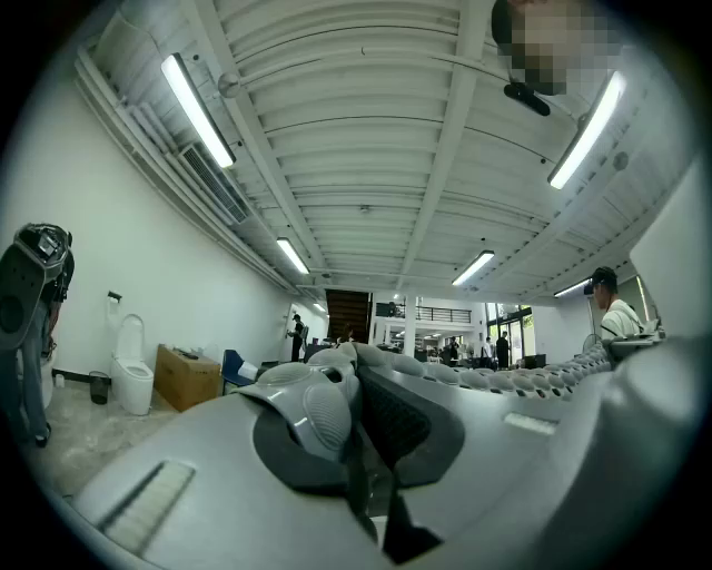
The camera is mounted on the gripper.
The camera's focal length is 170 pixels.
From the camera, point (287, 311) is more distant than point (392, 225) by 274 cm.
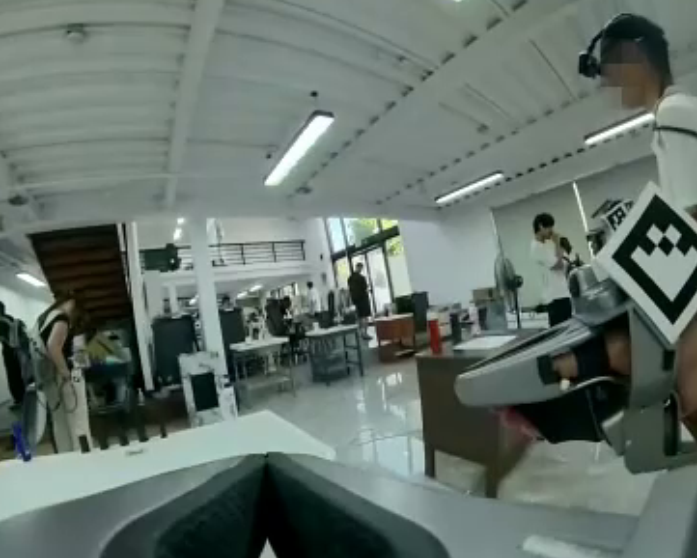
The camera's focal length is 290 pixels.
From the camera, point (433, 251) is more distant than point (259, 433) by 502 cm.
